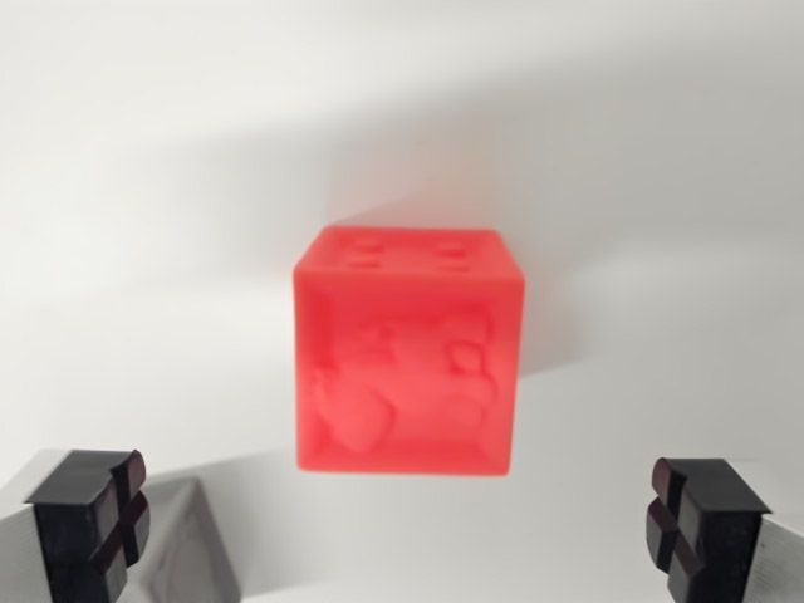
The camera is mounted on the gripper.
Q: Please work out how wide the red cube is. I need it in m.
A: 0.054 meters
Q: What's the range from the camera to the red cube? I need it in m.
A: 0.152 meters
